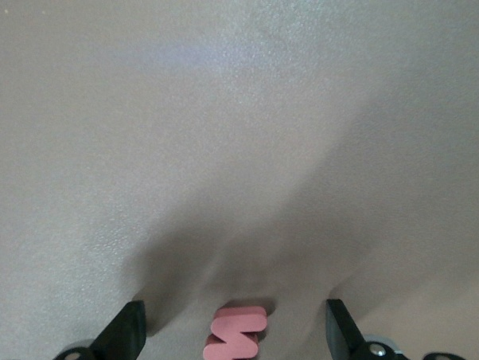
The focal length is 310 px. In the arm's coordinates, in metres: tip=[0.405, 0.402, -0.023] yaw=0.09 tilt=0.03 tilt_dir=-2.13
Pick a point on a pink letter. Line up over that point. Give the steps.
Pink letter: at (236, 342)
Going straight down, the gripper lands at: (235, 304)
Error right in the image ≈ 0.002 m
Error up in the image ≈ -0.006 m
Image right, in the arm's axes = (cos(yaw), sin(yaw)) = (cos(0.09), sin(0.09)) = (0.996, 0.090)
Image up, in the arm's axes = (-sin(yaw), cos(yaw)) = (-0.090, 0.996)
Move = error right × image right + error up × image up = 0.002 × (0.996, 0.090) + (-0.006) × (-0.090, 0.996) = (0.003, -0.006) m
Target = tip + move = (0.405, 0.402) + (0.003, -0.006) = (0.408, 0.396) m
Distance to move = √(0.003² + (-0.006)²) = 0.007 m
Lined up before the move (within 0.02 m)? 0.007 < 0.02, so yes
